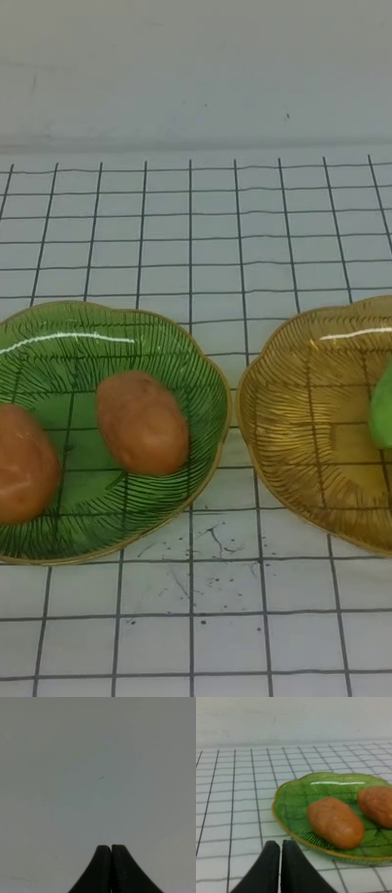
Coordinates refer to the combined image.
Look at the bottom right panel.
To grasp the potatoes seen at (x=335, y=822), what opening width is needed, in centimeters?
6.2 centimeters
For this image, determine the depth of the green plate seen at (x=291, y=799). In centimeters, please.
46.2 centimeters
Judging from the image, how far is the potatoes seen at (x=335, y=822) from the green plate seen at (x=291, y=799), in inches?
5.4 inches
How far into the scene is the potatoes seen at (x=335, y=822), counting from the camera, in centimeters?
33.8 centimeters
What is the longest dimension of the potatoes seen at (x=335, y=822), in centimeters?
8.7 centimeters
